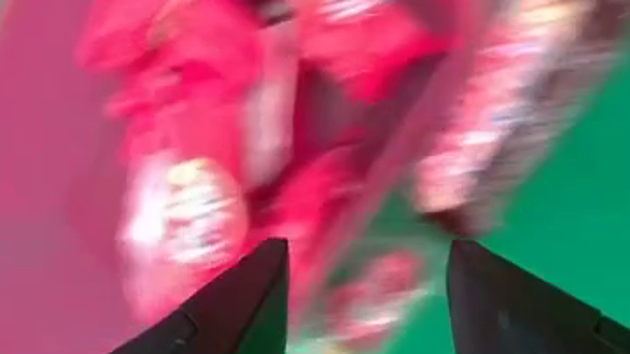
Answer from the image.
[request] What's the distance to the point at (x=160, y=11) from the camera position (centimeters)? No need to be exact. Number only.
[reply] 18
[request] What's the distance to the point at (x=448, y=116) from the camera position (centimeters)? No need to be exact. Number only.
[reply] 18
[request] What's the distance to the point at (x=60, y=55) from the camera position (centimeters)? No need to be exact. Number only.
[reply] 20
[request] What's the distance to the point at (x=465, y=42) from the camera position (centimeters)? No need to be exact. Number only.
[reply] 19
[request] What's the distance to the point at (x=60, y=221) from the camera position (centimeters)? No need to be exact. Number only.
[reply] 25
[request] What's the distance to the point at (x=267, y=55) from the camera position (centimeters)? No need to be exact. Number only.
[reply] 19
